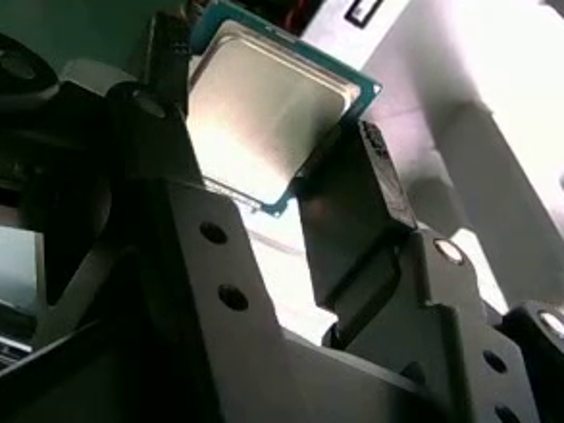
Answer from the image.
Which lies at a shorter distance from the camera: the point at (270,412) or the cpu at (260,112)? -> the point at (270,412)
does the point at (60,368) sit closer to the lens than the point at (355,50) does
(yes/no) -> yes
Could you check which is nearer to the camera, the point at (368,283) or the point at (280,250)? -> the point at (368,283)
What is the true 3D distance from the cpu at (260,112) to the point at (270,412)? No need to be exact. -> 8 cm
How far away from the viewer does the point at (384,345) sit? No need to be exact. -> 12 cm
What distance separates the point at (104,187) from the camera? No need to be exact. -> 10 cm
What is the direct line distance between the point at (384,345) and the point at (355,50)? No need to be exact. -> 8 cm
